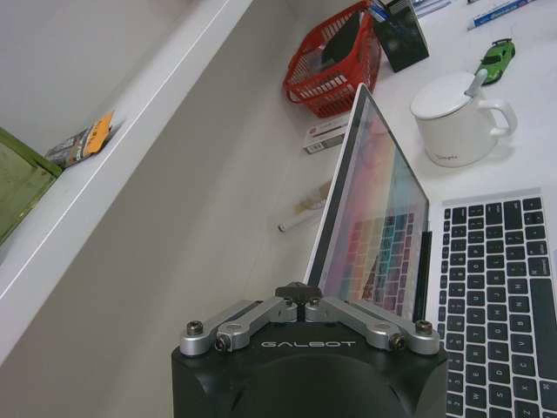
How much distance separates the camera from point [52, 192] (mm)? Answer in JSON.
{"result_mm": 237}

Point [119, 277] to the screen at [374, 219], how far (mm)? Answer in JSON.
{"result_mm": 329}

How far from the camera would you say the screen at [374, 219] is (mm)? Answer in JSON.
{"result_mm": 319}

Which one is closer up, point [211, 304] or point [82, 234]? Answer in JSON.
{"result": "point [82, 234]"}

Point [119, 277] is further than point [329, 245] by how much (mm)? Answer in JSON.
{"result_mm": 193}

